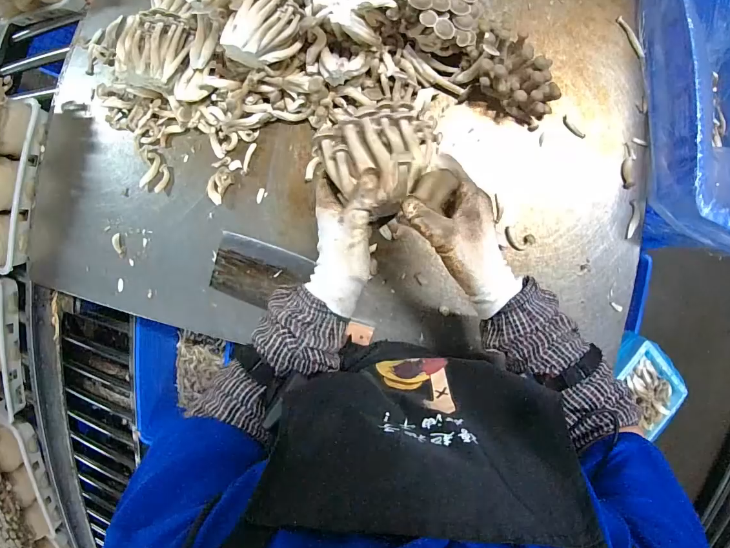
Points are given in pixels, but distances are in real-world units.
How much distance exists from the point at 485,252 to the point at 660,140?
45.5 cm

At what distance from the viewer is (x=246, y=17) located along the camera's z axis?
480mm

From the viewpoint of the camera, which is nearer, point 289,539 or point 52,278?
point 289,539

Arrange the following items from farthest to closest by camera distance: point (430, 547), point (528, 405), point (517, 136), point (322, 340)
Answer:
point (517, 136), point (322, 340), point (528, 405), point (430, 547)

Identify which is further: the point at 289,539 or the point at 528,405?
the point at 528,405

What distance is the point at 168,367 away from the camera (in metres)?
1.440

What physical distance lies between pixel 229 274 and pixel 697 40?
0.922 meters

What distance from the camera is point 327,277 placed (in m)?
0.426

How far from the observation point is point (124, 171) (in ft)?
2.152

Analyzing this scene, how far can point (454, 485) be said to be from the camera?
0.783ft

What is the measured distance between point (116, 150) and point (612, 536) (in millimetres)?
927

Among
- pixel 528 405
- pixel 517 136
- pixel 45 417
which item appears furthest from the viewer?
pixel 45 417

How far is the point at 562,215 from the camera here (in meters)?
0.590

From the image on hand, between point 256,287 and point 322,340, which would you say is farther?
point 256,287

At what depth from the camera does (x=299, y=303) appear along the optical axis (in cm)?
41.2

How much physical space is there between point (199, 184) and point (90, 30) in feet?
1.886

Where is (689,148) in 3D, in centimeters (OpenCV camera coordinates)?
(50.7, -19.9, 44.0)

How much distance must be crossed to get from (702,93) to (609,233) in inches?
12.05

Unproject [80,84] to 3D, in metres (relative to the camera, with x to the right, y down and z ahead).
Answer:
(-0.657, -0.439, 0.658)

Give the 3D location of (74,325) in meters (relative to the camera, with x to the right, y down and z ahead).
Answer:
(-1.324, 0.230, 1.429)

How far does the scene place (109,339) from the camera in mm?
1337

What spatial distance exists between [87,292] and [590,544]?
900 millimetres

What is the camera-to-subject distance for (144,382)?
4.265ft
